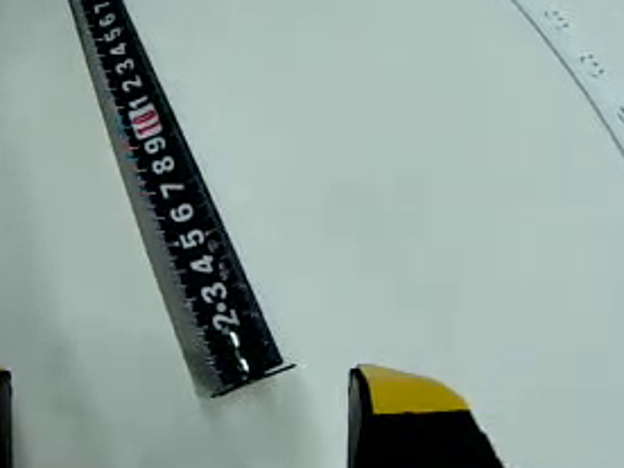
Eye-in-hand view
Please determine whether the spot at (403, 35) is closer to the camera than the spot at (498, 290). No.
Calculate the distance from the spot at (39, 100) to the spot at (435, 234). (in metres) Round it. Answer in a sentence. In the real scene, the spot at (39, 100) and the spot at (435, 234) are separated by 0.18 metres, point to point.
What's the distance from my viewpoint to the spot at (475, 209) in metres? Round it. Answer in a sentence. The distance from the camera to the spot at (475, 209) is 0.22 metres.
Say how much deeper the spot at (435, 234) sits than the spot at (39, 100). (in metres) Round it. Answer in a sentence. The spot at (435, 234) is farther from the camera than the spot at (39, 100) by 0.03 metres.
From the camera's point of view, is the spot at (37, 249) more than 0.2 metres away? No.
Can you tell how far the spot at (23, 299) is from the camera in metres? Round it. Answer in a sentence. The range from the camera to the spot at (23, 299) is 0.14 metres.
